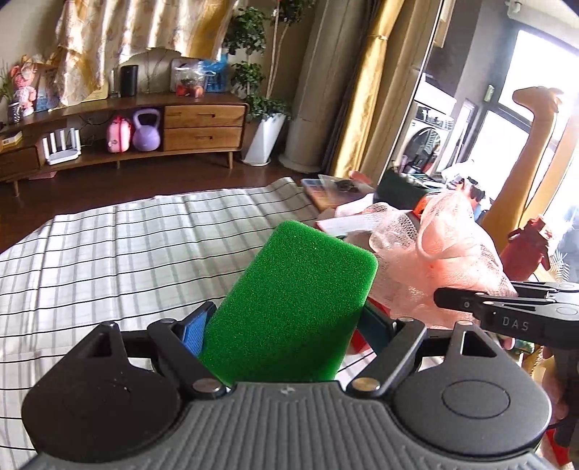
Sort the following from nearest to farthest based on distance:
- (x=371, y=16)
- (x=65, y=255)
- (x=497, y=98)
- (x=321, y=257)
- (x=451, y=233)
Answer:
1. (x=321, y=257)
2. (x=451, y=233)
3. (x=65, y=255)
4. (x=371, y=16)
5. (x=497, y=98)

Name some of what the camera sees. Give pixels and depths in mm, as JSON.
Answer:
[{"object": "checked tabletop", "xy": [109, 253], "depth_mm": 417}]

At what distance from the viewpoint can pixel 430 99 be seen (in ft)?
5.29

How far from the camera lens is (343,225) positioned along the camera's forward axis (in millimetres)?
479

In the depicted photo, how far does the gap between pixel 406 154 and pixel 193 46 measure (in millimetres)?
1666

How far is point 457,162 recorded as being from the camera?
7.890 feet

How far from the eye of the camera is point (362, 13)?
1.18m

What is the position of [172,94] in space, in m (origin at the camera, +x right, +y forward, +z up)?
(-0.709, 1.398, 0.901)

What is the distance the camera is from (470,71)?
161.3cm

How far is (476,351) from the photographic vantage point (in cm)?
6.9

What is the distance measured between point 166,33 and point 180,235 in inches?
55.52

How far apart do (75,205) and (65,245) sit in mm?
1062

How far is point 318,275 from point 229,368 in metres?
0.06

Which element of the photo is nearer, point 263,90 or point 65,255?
point 65,255

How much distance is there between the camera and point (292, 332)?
120 mm

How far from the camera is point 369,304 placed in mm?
127

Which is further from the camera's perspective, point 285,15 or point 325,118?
point 325,118

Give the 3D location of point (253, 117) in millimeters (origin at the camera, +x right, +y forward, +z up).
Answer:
(-206, 1531, 749)
